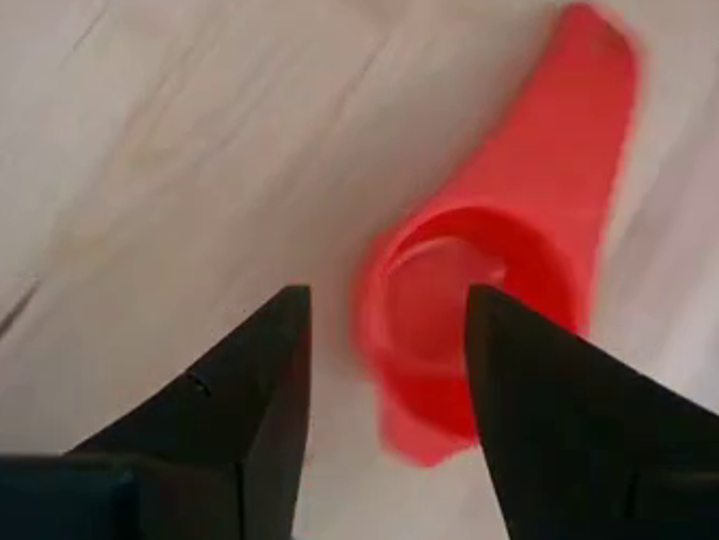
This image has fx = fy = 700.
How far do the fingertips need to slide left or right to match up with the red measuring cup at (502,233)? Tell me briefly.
About 41 millimetres to the right, I think.
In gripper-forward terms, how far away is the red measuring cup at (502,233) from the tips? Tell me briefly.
84 millimetres from the fingertips.
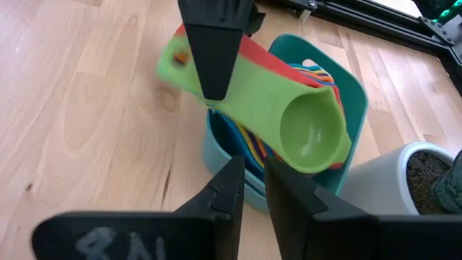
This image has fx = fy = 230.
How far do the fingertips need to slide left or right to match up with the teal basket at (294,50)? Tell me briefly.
About 52 millimetres to the right, I think.
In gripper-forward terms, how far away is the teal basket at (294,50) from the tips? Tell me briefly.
144 millimetres from the fingertips.
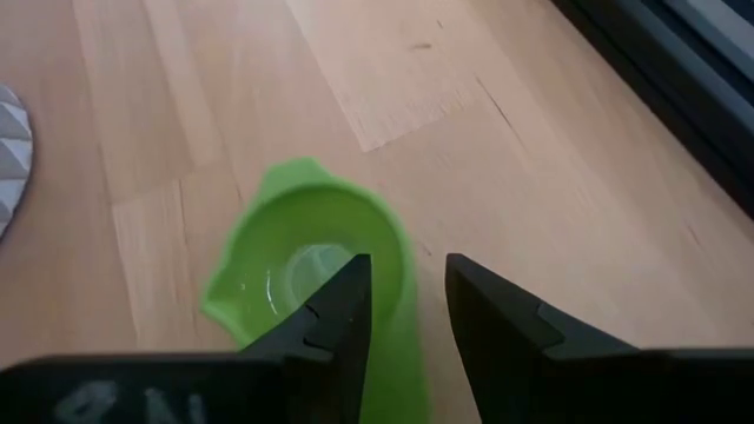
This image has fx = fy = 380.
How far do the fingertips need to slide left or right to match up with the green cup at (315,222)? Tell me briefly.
About 30 millimetres to the left, I think.
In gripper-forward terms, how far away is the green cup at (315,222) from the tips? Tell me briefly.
20 millimetres from the fingertips.
